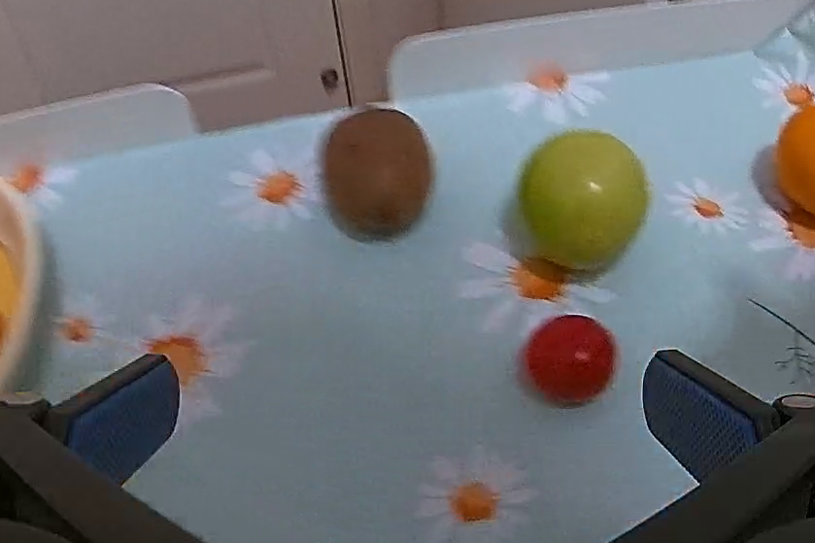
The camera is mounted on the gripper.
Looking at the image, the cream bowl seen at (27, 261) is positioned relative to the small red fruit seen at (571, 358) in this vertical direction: up.
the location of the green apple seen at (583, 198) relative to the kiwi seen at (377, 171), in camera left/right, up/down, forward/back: 80 millimeters to the right, 12 millimeters down and 37 millimeters back
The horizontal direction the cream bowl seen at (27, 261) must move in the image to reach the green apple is right.
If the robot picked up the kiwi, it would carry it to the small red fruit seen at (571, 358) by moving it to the right in the frame.
